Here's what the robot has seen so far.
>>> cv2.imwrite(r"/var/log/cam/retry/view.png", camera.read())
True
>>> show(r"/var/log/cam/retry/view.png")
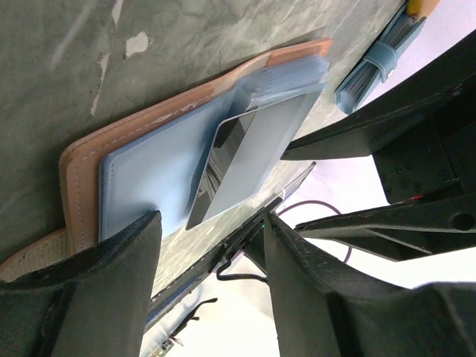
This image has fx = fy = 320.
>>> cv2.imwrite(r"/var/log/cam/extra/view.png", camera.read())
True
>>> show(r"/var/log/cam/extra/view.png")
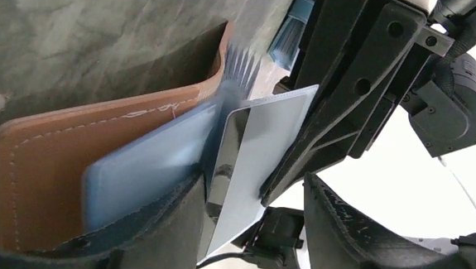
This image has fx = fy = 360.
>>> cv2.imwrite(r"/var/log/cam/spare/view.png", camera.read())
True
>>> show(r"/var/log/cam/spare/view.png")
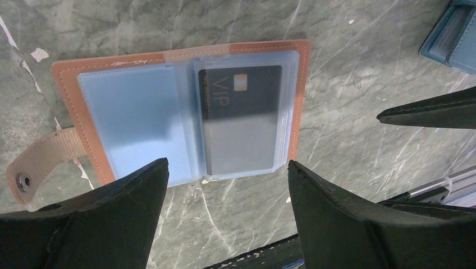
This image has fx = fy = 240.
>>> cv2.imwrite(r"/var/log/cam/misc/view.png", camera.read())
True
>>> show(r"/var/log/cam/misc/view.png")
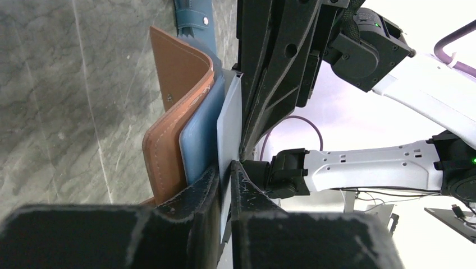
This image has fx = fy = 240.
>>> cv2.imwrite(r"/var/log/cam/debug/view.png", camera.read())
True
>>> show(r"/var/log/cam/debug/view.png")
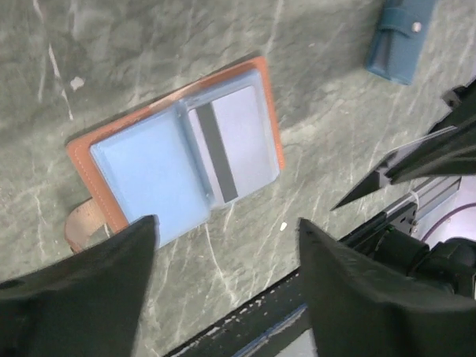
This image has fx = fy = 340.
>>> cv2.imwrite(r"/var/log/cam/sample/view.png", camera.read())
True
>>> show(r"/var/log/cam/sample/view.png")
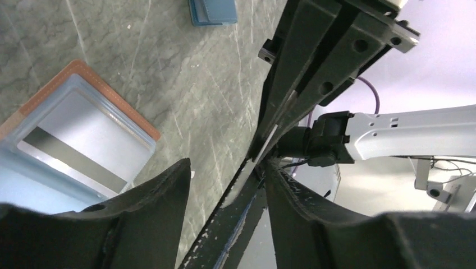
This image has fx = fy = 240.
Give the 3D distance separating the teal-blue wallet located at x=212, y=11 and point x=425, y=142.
32.0 cm.

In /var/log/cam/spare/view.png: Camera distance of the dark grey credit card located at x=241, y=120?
17.0 cm.

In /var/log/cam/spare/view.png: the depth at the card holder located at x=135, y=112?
15.1 cm.

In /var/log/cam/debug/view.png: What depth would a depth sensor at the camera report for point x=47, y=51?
18.5 cm.

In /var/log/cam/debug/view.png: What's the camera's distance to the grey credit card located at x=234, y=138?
26.2 cm.

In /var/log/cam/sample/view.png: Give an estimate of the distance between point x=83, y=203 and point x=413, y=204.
127.0 cm.

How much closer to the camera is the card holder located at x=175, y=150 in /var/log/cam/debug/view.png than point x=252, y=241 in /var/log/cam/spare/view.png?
4.6 cm.

